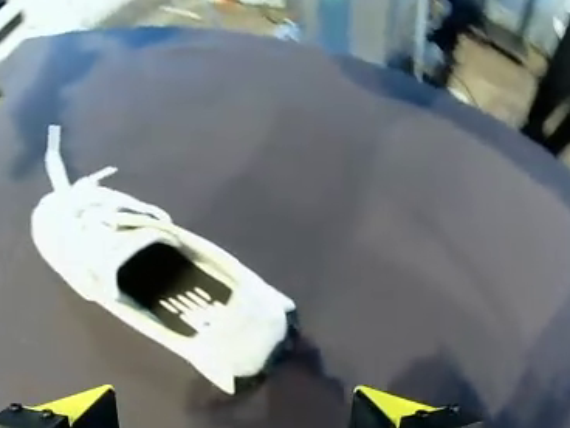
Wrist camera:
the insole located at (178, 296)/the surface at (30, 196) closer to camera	The insole located at (178, 296)
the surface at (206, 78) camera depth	0.418 meters
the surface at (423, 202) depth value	0.313 meters
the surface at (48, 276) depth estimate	0.294 meters
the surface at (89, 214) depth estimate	0.238 meters
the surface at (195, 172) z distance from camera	0.341 meters
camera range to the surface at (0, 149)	0.416 meters
